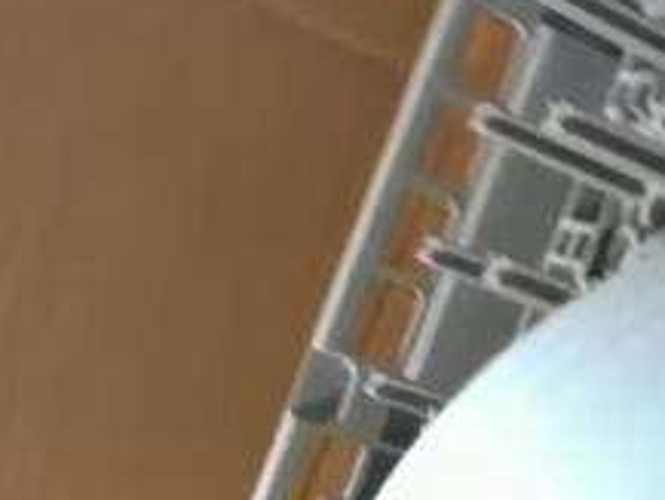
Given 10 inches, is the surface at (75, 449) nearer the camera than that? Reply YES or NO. NO
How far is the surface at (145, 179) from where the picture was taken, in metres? 0.575 metres.
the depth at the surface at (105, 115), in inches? 22.2 inches.
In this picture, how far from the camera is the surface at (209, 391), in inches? 23.7 inches.
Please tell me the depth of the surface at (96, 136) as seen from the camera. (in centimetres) Approximately 56.5 centimetres.
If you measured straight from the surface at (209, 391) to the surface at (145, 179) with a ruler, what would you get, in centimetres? I'd say 13.3 centimetres.
